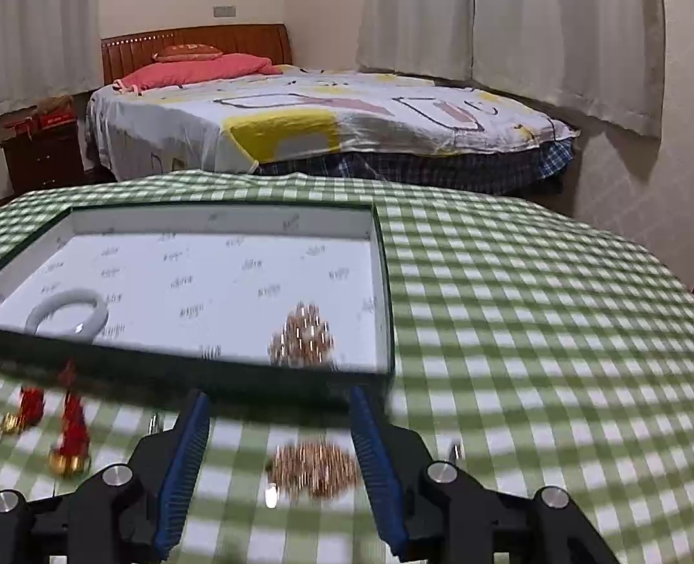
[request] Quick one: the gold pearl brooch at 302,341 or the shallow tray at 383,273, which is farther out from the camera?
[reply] The shallow tray.
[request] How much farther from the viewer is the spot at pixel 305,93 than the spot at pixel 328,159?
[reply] 0.249 m.
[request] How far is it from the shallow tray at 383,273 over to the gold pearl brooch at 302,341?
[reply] 0.075 m.
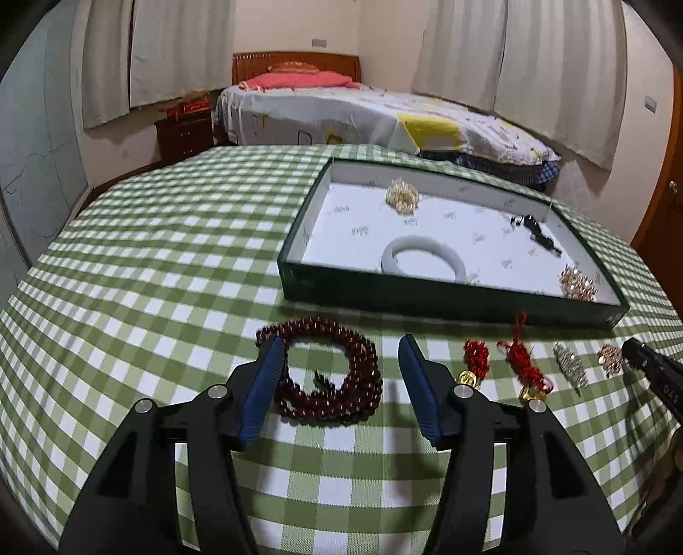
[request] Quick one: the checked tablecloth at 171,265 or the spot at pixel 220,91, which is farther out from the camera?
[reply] The spot at pixel 220,91.
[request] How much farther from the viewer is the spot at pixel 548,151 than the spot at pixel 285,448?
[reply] 0.945 m.
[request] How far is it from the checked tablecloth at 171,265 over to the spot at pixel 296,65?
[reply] 2.292 m.
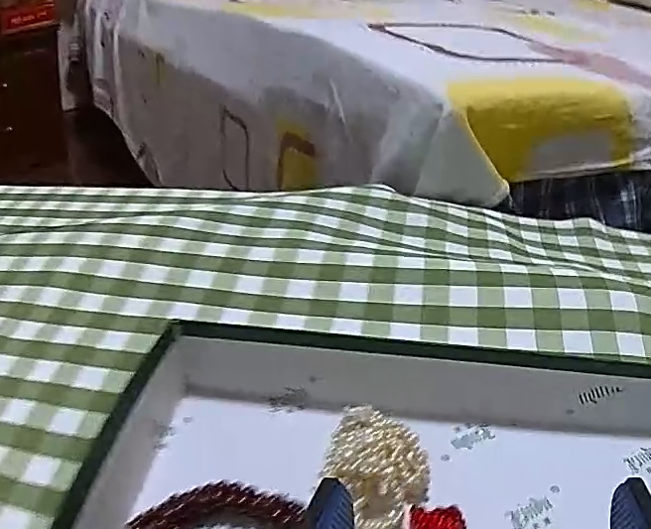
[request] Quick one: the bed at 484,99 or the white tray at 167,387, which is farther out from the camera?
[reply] The bed.
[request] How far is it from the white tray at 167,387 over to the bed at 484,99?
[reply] 0.345 m.
